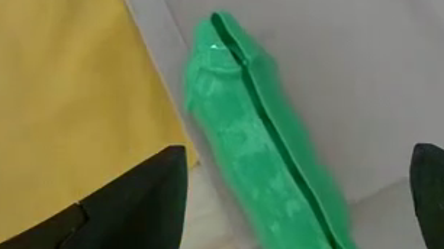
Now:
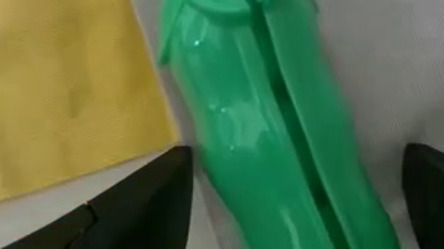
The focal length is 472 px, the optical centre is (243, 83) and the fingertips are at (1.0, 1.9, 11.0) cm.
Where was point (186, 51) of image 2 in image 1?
[202, 100]
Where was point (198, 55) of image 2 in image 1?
[210, 101]
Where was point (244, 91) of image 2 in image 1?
[241, 120]
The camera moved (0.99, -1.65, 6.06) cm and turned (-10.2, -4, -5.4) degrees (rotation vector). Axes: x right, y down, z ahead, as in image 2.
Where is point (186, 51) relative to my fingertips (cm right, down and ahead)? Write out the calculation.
Match in image 1: (202, 100)
Lens distortion: small
Without the rotation = (202, 100) rotated by (10.2, 4, 5.4) degrees = (237, 13)
Shift in x = 237 - 186 = 51 px
Pixels from centre = 237 - 243 = -6 px
Depth = (focal length * move right - pixels from centre * move ahead) / shift = (472 * 0.99 - (-6) * 6.06) / 51 = (467.28 - (-36.36)) / 51 = 503.64 / 51 = 9.9 cm
Right of the camera = (x - centre x) * depth / focal length = (186 - 243) * 9.9 / 472 = -1.2 cm
Down from the camera = (y - centre y) * depth / focal length = (51 - 83) * 9.9 / 472 = -0.7 cm
From the fingertips = (right, down, depth) - fingertips = (-1.2, -0.7, 9.9) - (1.0, 1.9, 11.0) = (-2.2, -2.6, -1.1) cm
Would closing now pinch that exact spot? no
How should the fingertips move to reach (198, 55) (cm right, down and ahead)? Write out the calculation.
Match in image 1: (210, 101)
Lens distortion: small
Without the rotation = (210, 101) rotated by (10.2, 4, 5.4) degrees = (245, 15)
Shift in x = 245 - 198 = 47 px
Pixels from centre = 245 - 243 = 2 px
Depth = (focal length * move right - pixels from centre * move ahead) / shift = (472 * 0.99 - 2 * 6.06) / 47 = (467.28 - 12.12) / 47 = 455.16 / 47 = 9.7 cm
Right of the camera = (x - centre x) * depth / focal length = (198 - 243) * 9.7 / 472 = -0.9 cm
Down from the camera = (y - centre y) * depth / focal length = (55 - 83) * 9.7 / 472 = -0.6 cm
From the fingertips = (right, down, depth) - fingertips = (-0.9, -0.6, 9.7) - (1.0, 1.9, 11.0) = (-1.9, -2.5, -1.3) cm
Would closing now pinch that exact spot? no
